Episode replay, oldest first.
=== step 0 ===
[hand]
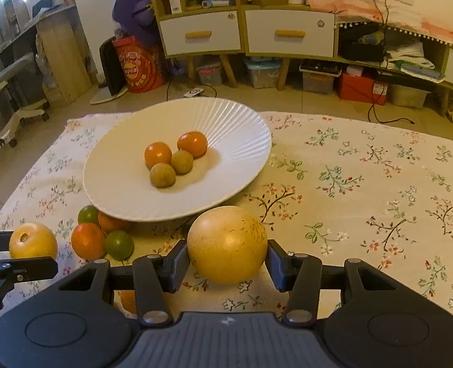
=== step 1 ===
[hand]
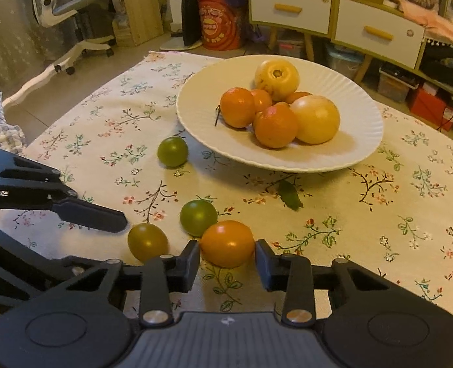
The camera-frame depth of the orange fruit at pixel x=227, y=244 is 15.1 cm.
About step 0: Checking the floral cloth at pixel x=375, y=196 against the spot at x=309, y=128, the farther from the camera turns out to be the spot at x=309, y=128.
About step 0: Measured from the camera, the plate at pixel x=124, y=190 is 23.7 cm away.
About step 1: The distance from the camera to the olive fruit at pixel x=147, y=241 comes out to 15.5 cm.
